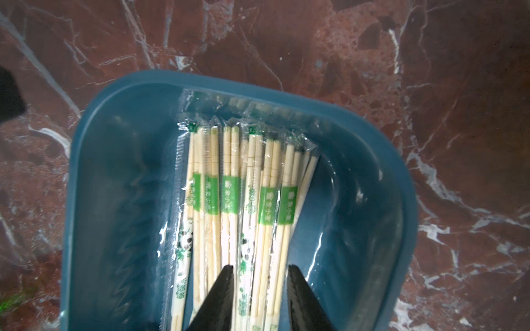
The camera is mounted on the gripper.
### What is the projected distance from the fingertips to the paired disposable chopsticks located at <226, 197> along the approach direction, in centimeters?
Around 5.4 centimeters to go.

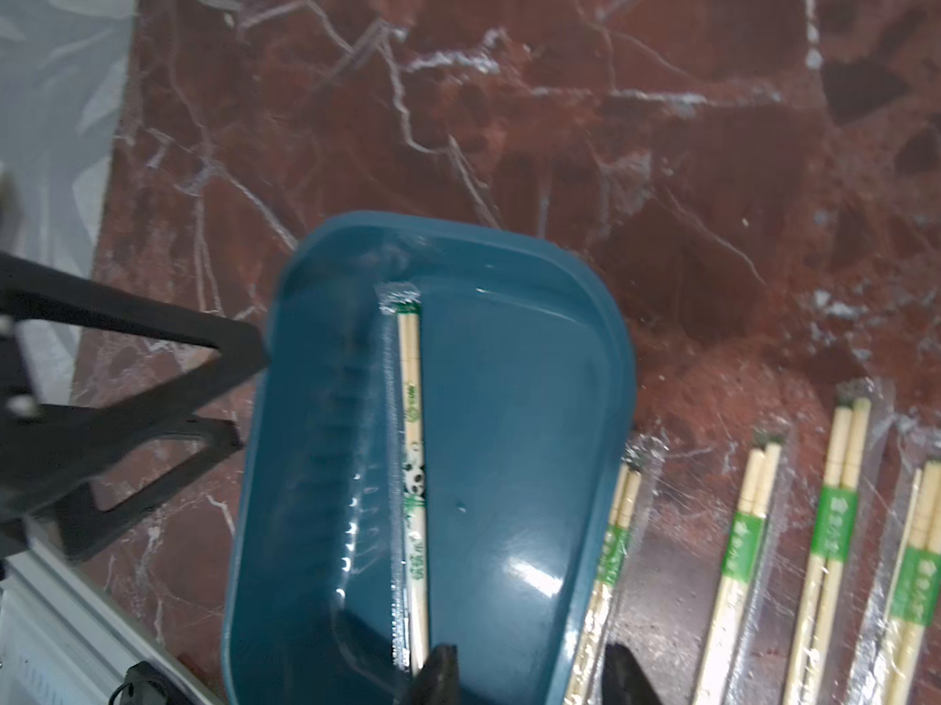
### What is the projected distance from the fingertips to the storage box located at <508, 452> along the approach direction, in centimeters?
Around 13.5 centimeters to go.

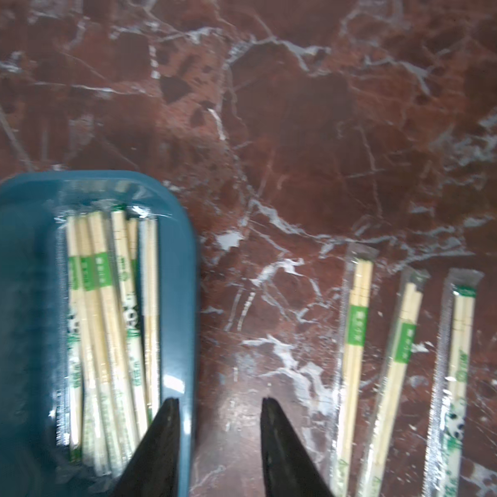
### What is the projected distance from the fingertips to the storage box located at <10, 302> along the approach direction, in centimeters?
Around 12.1 centimeters to go.

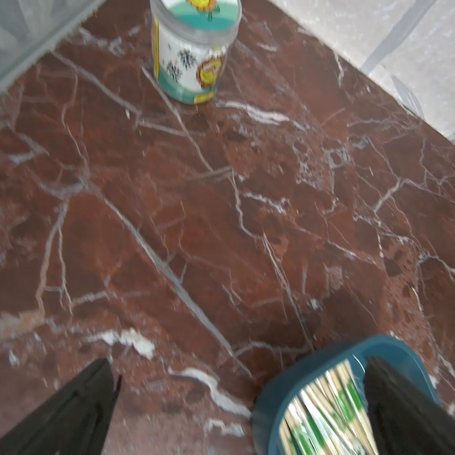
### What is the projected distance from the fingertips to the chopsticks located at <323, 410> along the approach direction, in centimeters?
Around 8.1 centimeters to go.

